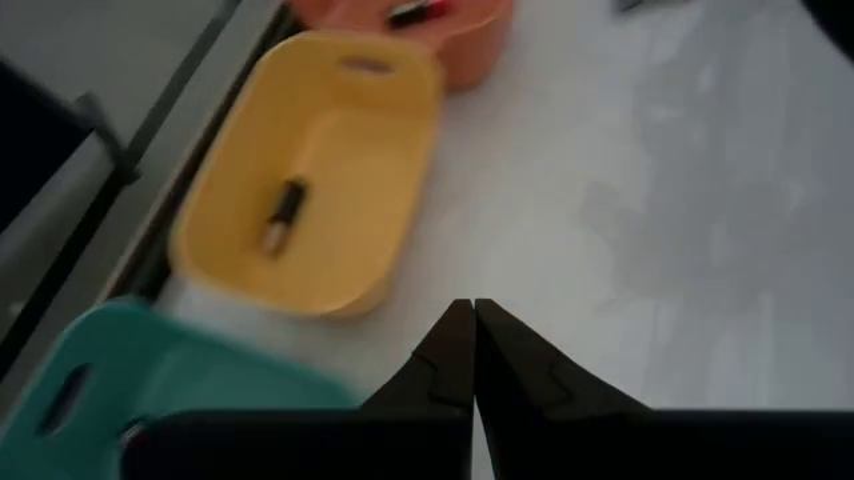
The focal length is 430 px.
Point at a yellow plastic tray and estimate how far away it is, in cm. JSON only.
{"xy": [334, 118], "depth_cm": 28.8}
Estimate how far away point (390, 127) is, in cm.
28.2
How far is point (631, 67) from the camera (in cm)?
28.6
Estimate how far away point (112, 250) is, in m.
1.27
